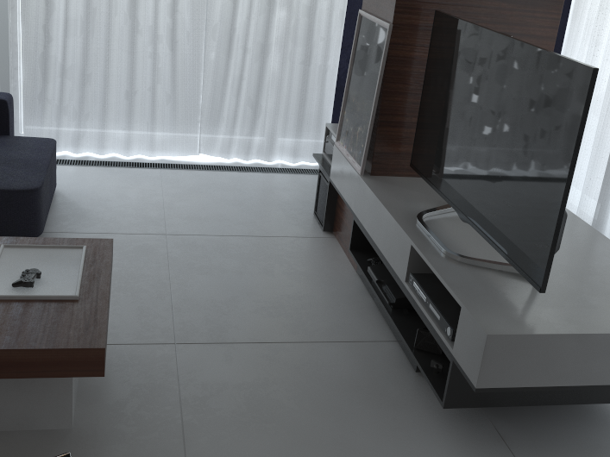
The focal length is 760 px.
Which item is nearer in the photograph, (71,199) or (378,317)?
(378,317)

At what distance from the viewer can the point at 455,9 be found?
332cm

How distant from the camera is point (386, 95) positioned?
342 centimetres

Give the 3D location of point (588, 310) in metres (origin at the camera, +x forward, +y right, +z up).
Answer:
(2.49, 0.92, -0.27)

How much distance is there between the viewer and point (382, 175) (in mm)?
3571

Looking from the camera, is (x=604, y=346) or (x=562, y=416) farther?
(x=562, y=416)

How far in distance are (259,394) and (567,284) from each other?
3.75 feet

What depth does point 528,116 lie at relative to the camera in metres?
2.45

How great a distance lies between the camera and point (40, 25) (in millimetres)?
4581

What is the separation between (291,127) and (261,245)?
1458mm

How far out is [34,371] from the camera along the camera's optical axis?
2256mm

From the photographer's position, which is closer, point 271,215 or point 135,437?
point 135,437

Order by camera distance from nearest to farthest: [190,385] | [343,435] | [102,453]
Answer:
[102,453]
[343,435]
[190,385]

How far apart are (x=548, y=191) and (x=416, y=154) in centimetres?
112

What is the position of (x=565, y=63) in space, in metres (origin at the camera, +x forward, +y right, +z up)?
(2.24, 0.77, 0.49)

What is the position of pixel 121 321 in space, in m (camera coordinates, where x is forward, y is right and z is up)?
(3.08, -0.74, -0.37)

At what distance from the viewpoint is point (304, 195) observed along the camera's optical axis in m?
4.69

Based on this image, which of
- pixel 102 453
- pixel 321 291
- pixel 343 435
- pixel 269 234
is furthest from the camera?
pixel 269 234

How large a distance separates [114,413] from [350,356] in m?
0.95

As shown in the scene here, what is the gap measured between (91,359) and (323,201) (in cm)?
213

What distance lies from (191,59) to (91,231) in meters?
1.52

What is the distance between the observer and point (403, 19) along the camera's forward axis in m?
3.29

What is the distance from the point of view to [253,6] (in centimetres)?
478
